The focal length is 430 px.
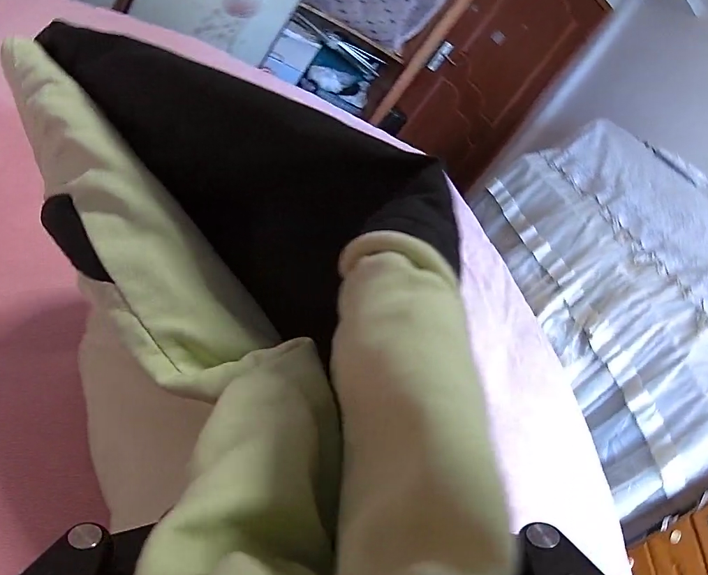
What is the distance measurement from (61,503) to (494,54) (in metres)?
3.038

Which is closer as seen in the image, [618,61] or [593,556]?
[593,556]

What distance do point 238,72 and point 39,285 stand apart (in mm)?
927

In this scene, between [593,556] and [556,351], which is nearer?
[593,556]

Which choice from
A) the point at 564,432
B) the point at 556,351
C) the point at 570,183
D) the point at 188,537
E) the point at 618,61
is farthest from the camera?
the point at 618,61

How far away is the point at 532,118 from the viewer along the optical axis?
9.150 feet

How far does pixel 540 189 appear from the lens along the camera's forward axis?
66.26 inches

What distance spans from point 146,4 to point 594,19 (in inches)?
112.50

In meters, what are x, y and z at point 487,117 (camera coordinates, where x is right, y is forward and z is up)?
(0.962, 2.772, 1.194)

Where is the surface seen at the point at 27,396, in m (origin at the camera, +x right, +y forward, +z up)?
(-0.207, 0.210, -0.068)

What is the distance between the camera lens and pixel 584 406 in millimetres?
1145

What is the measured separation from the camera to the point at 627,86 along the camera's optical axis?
2.157 m

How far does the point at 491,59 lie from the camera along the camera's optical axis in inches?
97.68

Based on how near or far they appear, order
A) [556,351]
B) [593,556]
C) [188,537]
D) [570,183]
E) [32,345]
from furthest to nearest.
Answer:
1. [570,183]
2. [556,351]
3. [593,556]
4. [32,345]
5. [188,537]

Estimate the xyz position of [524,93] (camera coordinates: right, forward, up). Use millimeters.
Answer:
(1243, 2681, 1376)

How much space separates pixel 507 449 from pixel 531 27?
288.5cm

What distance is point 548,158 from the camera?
1.785 metres

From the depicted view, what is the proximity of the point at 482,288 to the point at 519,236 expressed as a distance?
96.5 centimetres

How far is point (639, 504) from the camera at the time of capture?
0.983m

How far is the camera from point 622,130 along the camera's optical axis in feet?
5.374

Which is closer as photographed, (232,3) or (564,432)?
(564,432)

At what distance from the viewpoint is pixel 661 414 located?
96.7 centimetres

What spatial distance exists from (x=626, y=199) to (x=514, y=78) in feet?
5.306
